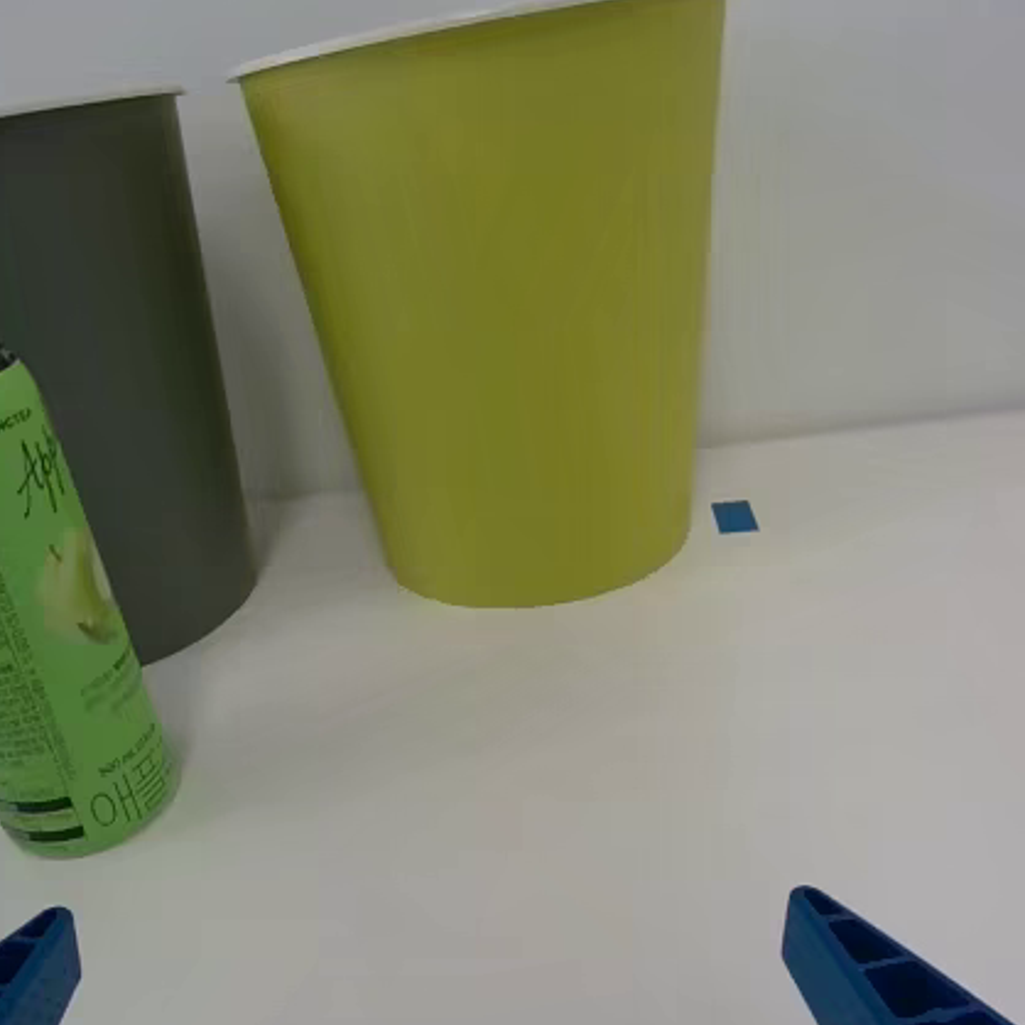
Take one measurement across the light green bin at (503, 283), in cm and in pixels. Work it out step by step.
Actual size: about 22.7 cm
Opposite edges: (480, 21), (577, 596)
Size in pixels = sqrt((577 - 480)^2 + (596 - 21)^2) = 583 px
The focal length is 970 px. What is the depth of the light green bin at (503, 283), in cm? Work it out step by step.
Depth = focal length * actual size / size in pixels = 970 * 22.7 / 583 = 37.8 cm
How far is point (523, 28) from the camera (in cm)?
31.1
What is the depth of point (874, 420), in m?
0.568
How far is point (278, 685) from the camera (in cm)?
41.6
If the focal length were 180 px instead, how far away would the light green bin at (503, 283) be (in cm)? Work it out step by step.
Depth = focal length * actual size / size in pixels = 180 * 22.7 / 583 = 7.0 cm
